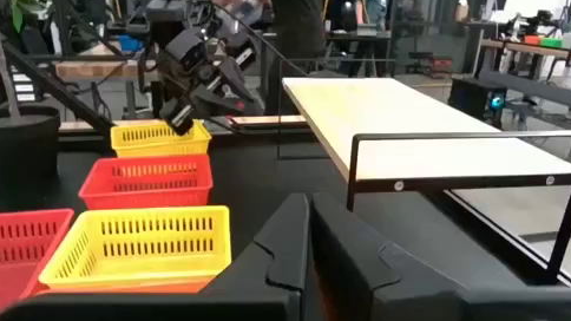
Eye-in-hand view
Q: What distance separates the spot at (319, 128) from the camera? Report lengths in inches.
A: 16.0 inches
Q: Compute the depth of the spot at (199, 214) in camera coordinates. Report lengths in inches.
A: 16.0 inches
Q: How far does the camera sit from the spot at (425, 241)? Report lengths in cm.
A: 47.0 centimeters
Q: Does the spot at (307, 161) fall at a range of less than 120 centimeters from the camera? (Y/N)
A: Y
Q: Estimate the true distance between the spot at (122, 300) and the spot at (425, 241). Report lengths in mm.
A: 479 millimeters
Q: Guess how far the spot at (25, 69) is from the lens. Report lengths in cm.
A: 63.1 centimeters
